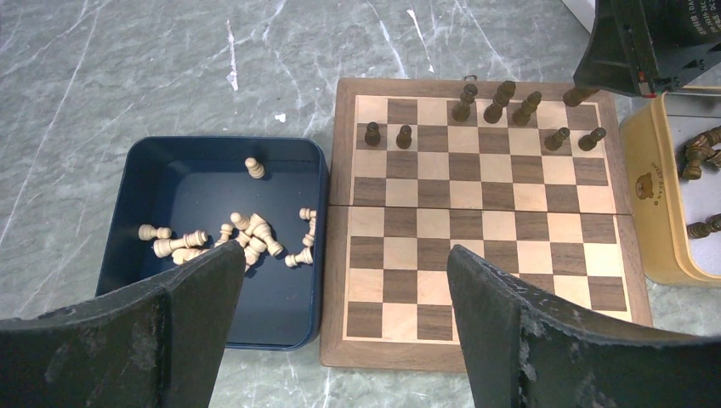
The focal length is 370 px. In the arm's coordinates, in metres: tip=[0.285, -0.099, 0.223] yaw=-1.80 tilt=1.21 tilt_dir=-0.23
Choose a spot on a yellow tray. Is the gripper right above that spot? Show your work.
Yellow tray: pixel (647, 212)
Where the gripper would land: (355, 293)
Error right in the picture ≈ 0.277 m
Error up in the picture ≈ 0.077 m
Picture right, in the arm's axes = (cos(yaw), sin(yaw)) = (cos(-1.80), sin(-1.80)) = (-0.227, -0.974)
Picture up, in the arm's axes = (-sin(yaw), cos(yaw)) = (0.974, -0.227)
Move = error right × picture right + error up × picture up = 0.277 × (-0.227, -0.974) + 0.077 × (0.974, -0.227) = (0.012, -0.287) m
Target = tip + move = (0.285, -0.099) + (0.012, -0.287) = (0.297, -0.386) m
Length of the move = √(0.012² + (-0.287)²) = 0.287 m
Lined up (within 0.02 m)? 0.287 ≥ 0.02, so no
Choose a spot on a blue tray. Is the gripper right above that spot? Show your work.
Blue tray: pixel (170, 184)
Where the gripper would land: (355, 293)
Error right in the picture ≈ -0.199 m
Error up in the picture ≈ 0.114 m
Picture right, in the arm's axes = (cos(yaw), sin(yaw)) = (cos(-1.80), sin(-1.80)) = (-0.227, -0.974)
Picture up, in the arm's axes = (-sin(yaw), cos(yaw)) = (0.974, -0.227)
Move = error right × picture right + error up × picture up = -0.199 × (-0.227, -0.974) + 0.114 × (0.974, -0.227) = (0.156, 0.168) m
Target = tip + move = (0.285, -0.099) + (0.156, 0.168) = (0.441, 0.069) m
Length of the move = √(0.156² + 0.168²) = 0.229 m
Lined up (within 0.02 m)? 0.229 ≥ 0.02, so no
